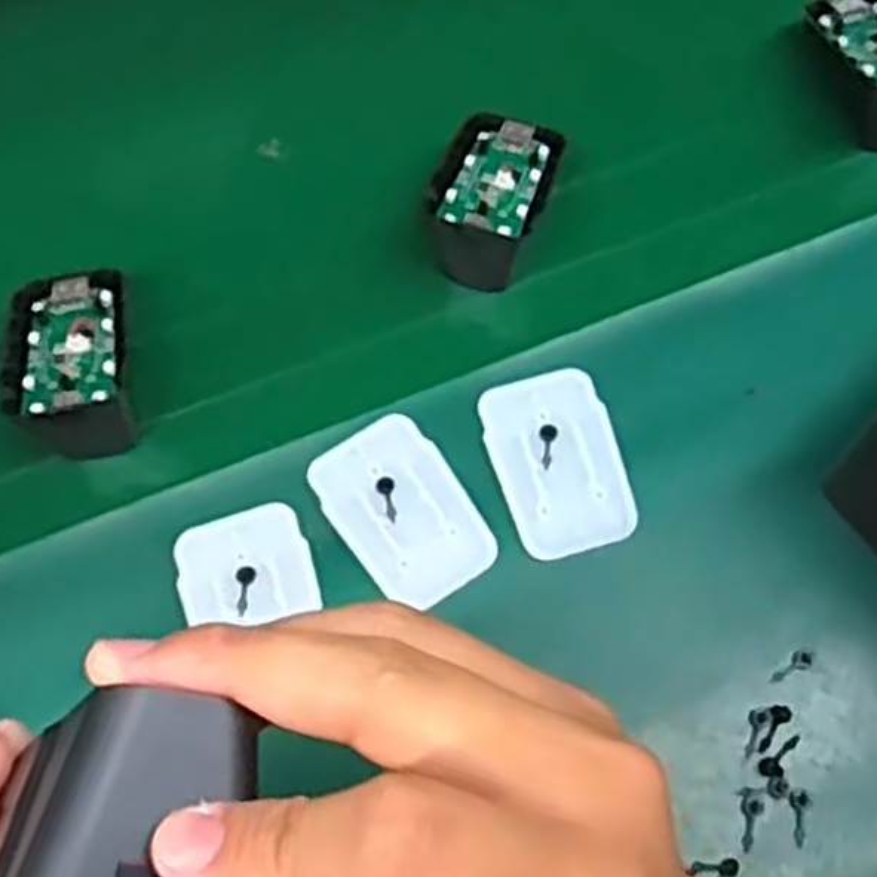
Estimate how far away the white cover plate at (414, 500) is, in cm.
39.0
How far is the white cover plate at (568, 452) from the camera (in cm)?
39.6
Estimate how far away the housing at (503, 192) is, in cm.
43.0
